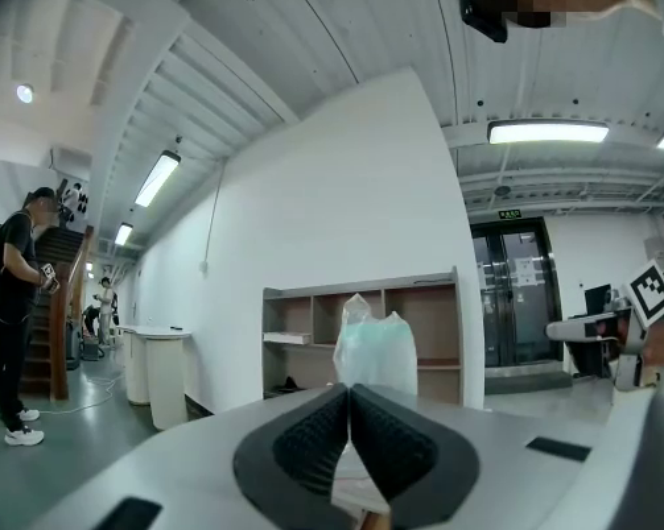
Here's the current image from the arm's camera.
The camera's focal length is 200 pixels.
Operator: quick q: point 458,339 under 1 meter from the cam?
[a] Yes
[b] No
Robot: a
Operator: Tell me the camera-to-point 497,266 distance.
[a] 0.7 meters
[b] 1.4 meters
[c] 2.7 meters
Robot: c
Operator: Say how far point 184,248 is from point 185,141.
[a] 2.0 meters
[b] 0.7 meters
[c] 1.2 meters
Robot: c
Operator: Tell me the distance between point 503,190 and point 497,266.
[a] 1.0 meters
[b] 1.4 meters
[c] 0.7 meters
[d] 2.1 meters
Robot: b
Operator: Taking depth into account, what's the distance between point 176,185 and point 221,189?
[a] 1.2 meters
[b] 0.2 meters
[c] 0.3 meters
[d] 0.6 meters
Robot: a
